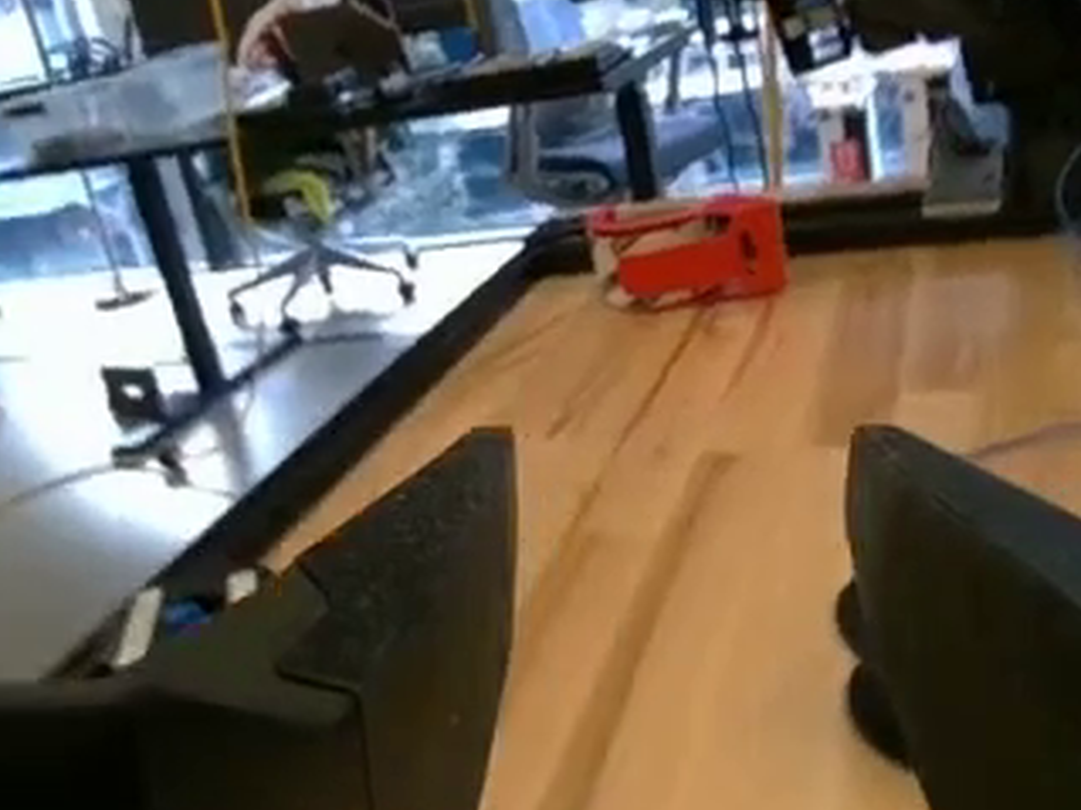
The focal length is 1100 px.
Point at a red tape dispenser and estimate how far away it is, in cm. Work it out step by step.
Location: (682, 255)
Opposite edges: (594, 261), (783, 244)
Size in pixels = sqrt((783 - 594)^2 + (261 - 244)^2) = 190 px
True size: about 12.3 cm
Depth = focal length * true size / size in pixels = 1100 * 12.3 / 190 = 71.2 cm
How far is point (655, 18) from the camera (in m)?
2.517
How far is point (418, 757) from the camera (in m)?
0.069
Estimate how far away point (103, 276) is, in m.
4.529
